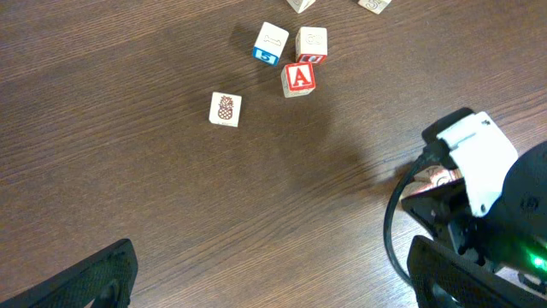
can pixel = not in view
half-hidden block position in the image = (434, 178)
